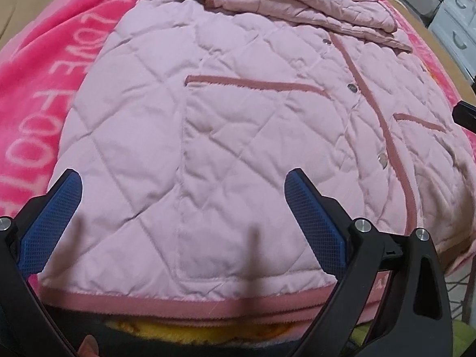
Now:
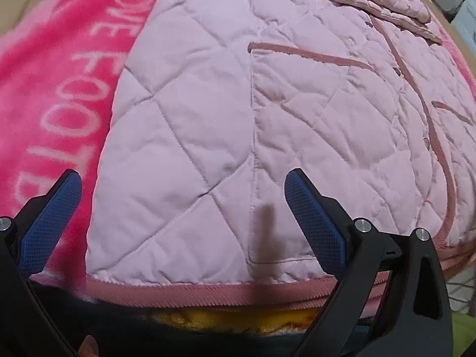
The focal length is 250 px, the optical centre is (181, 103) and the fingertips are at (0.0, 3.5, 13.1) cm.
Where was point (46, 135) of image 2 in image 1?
[10, 166]
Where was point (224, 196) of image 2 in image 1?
[149, 220]
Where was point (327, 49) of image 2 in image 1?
[269, 74]
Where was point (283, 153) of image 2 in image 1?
[206, 182]
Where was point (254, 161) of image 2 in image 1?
[179, 189]
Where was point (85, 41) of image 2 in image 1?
[45, 79]
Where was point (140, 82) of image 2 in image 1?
[82, 119]
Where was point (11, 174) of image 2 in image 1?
out of view
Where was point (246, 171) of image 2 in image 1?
[171, 198]
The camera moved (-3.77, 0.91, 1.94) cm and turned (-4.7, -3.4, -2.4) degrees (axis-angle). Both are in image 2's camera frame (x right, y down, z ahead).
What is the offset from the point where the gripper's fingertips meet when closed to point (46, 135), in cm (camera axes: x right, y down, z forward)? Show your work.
Same point in image 1: (10, 166)
Lens distortion: too large to triangulate
Depth by eye ≈ 16.7 cm
Right of the camera ≈ -10.1 cm
Down from the camera ≈ 2.4 cm
Offset = (right, down, depth) − fingertips = (-10.1, 2.4, 16.7) − (0.0, 3.5, 13.1) = (-10.1, -1.1, 3.6) cm
Would the fingertips close on that exact spot? no
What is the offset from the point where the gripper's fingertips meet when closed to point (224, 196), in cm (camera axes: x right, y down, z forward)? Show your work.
Same point in image 1: (149, 220)
Lens distortion: too large to triangulate
Depth by eye ≈ 12.8 cm
Right of the camera ≈ 2.3 cm
Down from the camera ≈ 5.1 cm
Offset = (right, down, depth) − fingertips = (2.3, 5.1, 12.8) − (0.0, 3.5, 13.1) = (2.3, 1.6, -0.3) cm
Would the fingertips close on that exact spot? maybe
